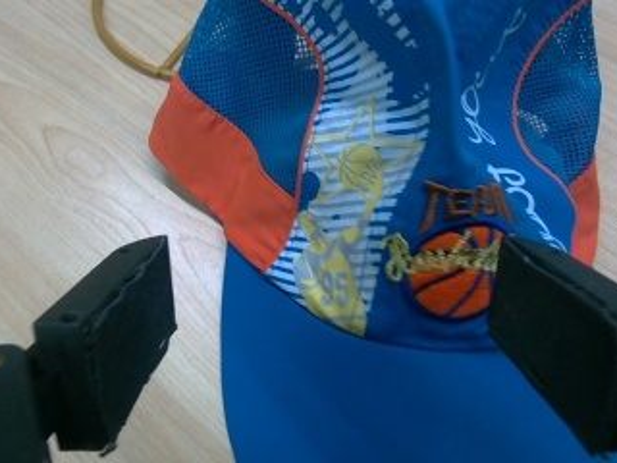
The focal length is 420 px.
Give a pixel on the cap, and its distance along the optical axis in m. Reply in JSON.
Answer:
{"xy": [409, 193], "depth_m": 0.120}

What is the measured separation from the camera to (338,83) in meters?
0.135

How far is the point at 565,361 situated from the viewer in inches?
2.86

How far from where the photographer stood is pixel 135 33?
0.245 meters

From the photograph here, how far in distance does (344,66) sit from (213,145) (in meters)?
0.069

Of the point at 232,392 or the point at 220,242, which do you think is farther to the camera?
the point at 220,242

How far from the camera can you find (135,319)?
0.250 ft

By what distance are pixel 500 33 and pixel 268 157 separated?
8.9cm

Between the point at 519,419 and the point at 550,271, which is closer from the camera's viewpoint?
the point at 550,271

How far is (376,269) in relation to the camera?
0.129 metres

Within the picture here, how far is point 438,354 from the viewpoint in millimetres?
140

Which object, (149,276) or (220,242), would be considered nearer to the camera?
(149,276)

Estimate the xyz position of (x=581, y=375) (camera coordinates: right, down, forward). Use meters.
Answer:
(0.045, 0.024, 0.070)

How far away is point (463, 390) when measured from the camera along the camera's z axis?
0.143 m

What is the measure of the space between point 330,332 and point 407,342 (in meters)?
0.032

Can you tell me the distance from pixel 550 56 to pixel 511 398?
120mm

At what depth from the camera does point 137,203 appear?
0.624 ft

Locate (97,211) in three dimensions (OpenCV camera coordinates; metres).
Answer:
(-0.096, -0.009, 0.187)
